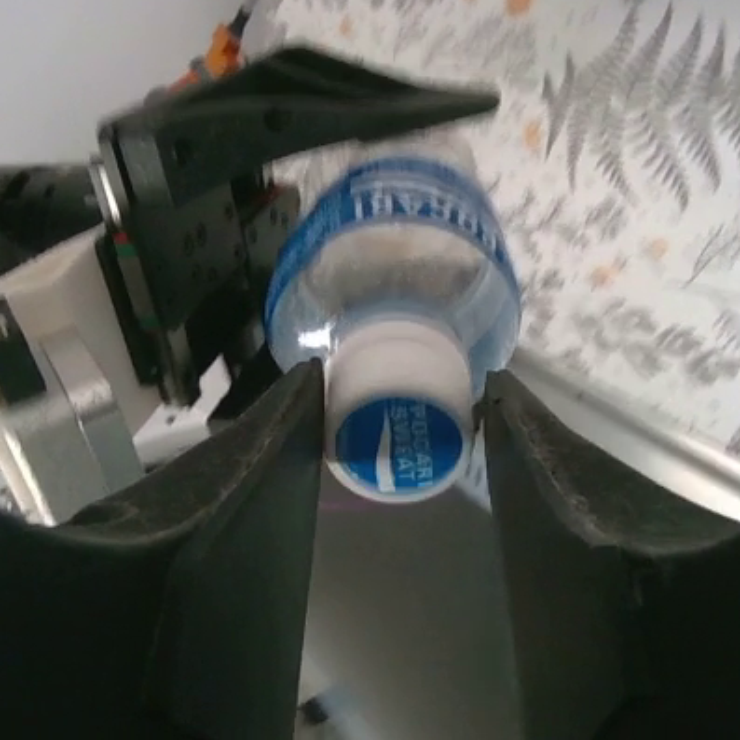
Question: Does the blue label at (399, 446) stretch wider than 0.01 meters? Answer yes or no.
Answer: Yes.

Question: What is the distance between the camera and the white bottle cap (metres)?
Answer: 0.136 meters.

Question: Judging from the image, how far is the blue label at (399, 446) from the white bottle cap at (399, 377) (metres)?
Answer: 0.013 meters.

